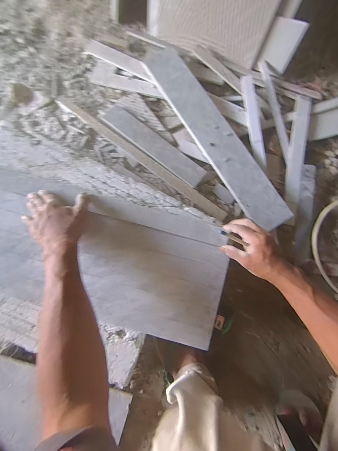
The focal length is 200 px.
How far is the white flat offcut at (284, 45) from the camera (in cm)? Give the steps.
Opposite edges: (302, 21), (276, 73)
Physical size ≈ 16.5 cm
Size in pixels = sqrt((302 - 276)^2 + (73 - 21)^2) = 58 px
Depth = focal length * physical size / size in pixels = 200 * 16.5 / 58 = 56.9 cm
